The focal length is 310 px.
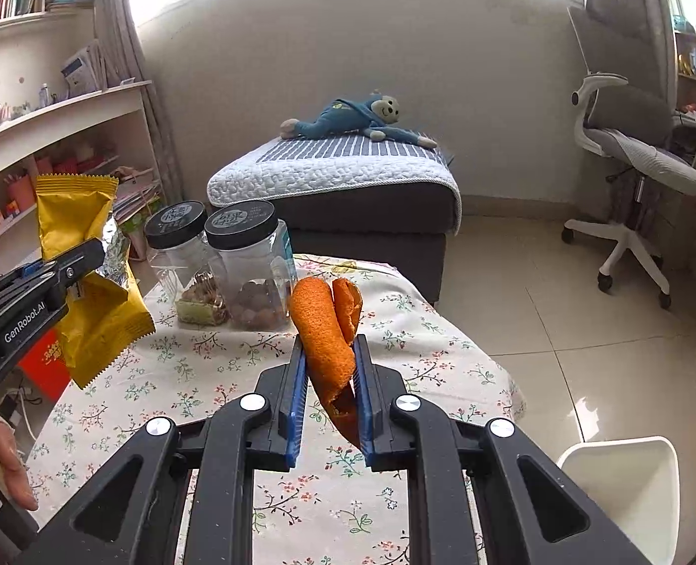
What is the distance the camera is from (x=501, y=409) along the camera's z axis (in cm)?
28.8

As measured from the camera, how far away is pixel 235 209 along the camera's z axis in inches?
14.52

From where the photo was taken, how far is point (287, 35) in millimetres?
848

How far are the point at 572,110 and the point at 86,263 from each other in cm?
147.5

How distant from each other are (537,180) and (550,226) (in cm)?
20.4

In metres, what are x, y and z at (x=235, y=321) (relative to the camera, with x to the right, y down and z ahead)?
(-0.158, 0.056, 0.411)

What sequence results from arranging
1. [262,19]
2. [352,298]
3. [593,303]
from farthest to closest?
[262,19] > [593,303] > [352,298]

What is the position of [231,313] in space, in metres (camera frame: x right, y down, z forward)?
(-0.158, 0.044, 0.399)

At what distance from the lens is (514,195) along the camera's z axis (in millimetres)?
1146

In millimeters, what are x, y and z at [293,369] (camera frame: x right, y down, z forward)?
(-17, 28, 95)

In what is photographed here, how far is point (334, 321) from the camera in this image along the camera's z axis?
11.2 centimetres

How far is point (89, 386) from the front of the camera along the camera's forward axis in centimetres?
31.5

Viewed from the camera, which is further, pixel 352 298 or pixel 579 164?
pixel 579 164

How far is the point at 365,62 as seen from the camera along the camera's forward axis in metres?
0.903

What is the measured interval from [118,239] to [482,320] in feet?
2.576

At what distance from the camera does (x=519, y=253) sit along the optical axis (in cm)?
97.0

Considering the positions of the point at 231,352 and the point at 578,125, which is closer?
the point at 231,352

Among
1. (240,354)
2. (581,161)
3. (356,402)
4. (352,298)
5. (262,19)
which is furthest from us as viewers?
(581,161)

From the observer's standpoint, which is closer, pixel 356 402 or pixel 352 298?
pixel 356 402

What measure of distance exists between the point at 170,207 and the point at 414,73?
97.5cm

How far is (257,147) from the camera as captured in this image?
113.9 cm

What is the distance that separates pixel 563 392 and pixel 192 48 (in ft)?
5.515

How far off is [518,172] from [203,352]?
1274mm
